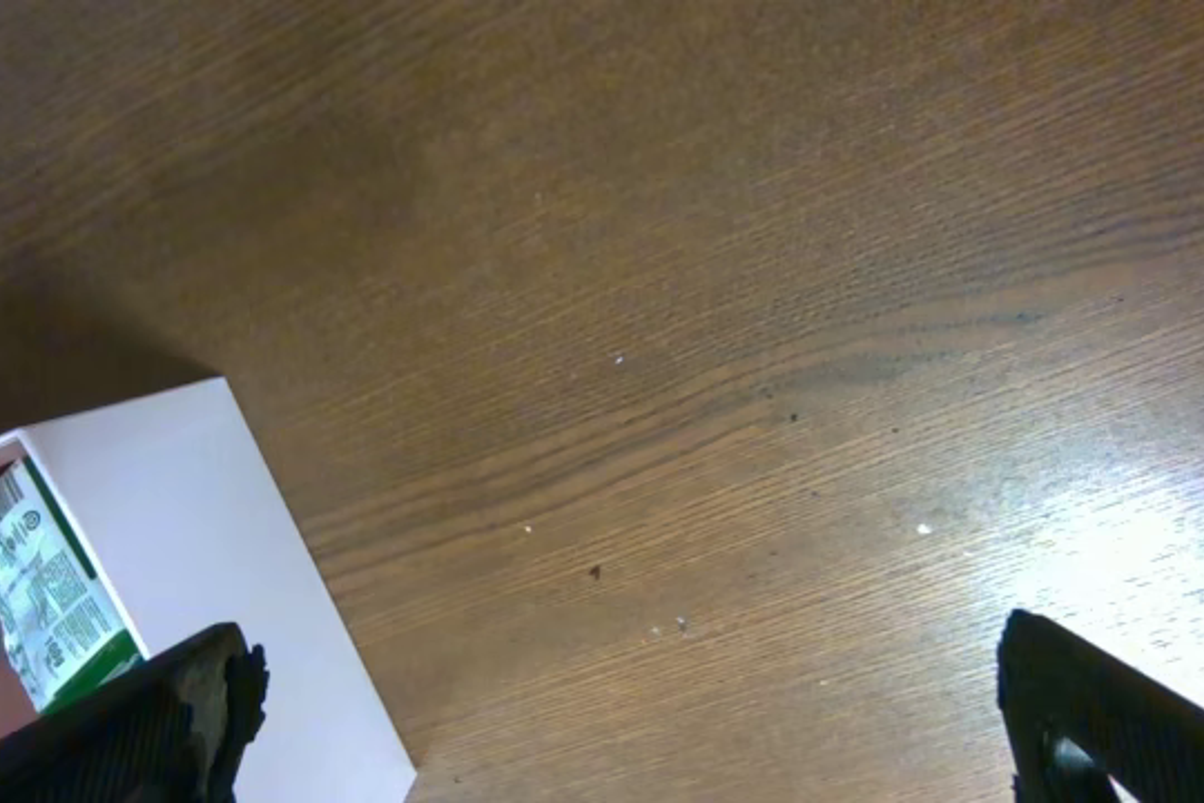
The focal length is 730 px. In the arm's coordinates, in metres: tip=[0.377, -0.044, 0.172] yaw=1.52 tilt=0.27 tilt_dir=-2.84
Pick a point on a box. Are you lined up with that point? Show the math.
Box: pixel (163, 489)
Where the gripper would land: (648, 408)
Offset right in the image ≈ -0.154 m
Offset up in the image ≈ -0.019 m
Image right, in the arm's axes = (cos(yaw), sin(yaw)) = (cos(1.52), sin(1.52)) = (0.051, 0.999)
Image up, in the arm's axes = (-sin(yaw), cos(yaw)) = (-0.999, 0.051)
Move = offset right * image right + offset up * image up = -0.154 * (0.051, 0.999) + (-0.019) * (-0.999, 0.051) = (0.011, -0.155) m
New position = tip + move = (0.377, -0.044) + (0.011, -0.155) = (0.388, -0.199) m
Distance to move = sqrt(0.011^2 + (-0.155)^2) = 0.155 m
Lined up (within 0.02 m)? 0.155 >= 0.02, so no
